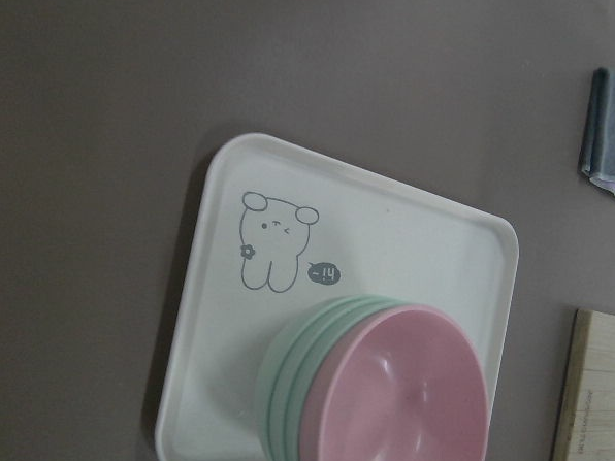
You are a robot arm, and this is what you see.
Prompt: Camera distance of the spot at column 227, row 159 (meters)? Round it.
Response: 0.30 m

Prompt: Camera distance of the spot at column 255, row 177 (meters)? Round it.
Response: 0.32 m

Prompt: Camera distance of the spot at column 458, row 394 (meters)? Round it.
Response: 0.31 m

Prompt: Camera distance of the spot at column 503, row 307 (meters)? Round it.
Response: 0.45 m

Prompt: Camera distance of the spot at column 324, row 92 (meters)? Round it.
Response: 0.34 m

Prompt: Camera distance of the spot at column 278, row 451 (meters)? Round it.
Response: 0.25 m

